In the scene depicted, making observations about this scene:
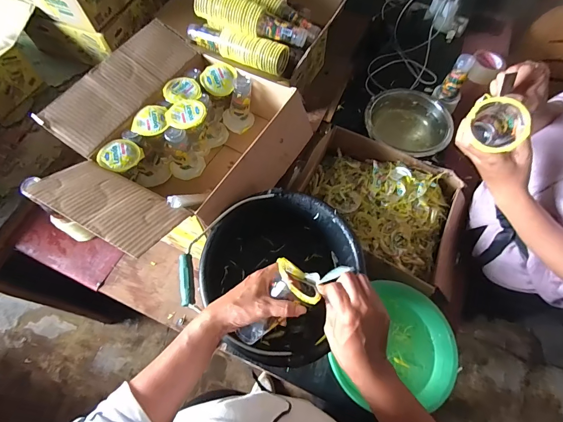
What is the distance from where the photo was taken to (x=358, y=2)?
1.336 meters

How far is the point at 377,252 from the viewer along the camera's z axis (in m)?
0.691

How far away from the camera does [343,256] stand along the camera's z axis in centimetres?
58.8

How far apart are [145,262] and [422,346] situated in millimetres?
628

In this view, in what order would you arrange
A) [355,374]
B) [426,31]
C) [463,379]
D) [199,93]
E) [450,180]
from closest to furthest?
[355,374], [199,93], [450,180], [426,31], [463,379]

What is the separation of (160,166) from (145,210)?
0.194 meters

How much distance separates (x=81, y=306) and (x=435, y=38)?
140.8cm

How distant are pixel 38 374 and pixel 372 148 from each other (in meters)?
1.497

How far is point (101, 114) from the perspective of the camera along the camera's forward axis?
1.974 ft

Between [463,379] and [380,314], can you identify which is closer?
[380,314]

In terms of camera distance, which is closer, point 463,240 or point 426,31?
point 463,240

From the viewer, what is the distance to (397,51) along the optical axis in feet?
3.399

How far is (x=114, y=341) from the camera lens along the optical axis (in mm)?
1312

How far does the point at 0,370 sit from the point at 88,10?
1392 mm

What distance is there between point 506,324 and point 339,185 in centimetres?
113.1

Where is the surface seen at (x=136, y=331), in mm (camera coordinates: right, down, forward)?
(-600, 494, 1334)

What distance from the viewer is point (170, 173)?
0.687 meters

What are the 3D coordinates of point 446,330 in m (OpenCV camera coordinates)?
(0.312, 0.225, 0.627)

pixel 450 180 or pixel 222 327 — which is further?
pixel 450 180

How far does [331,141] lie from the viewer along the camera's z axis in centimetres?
80.9

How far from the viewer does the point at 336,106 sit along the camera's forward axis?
0.958 meters

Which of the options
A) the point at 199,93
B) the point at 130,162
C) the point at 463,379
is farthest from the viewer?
the point at 463,379

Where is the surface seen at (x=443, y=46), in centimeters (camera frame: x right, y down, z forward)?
(52.5, -53.6, 104.3)
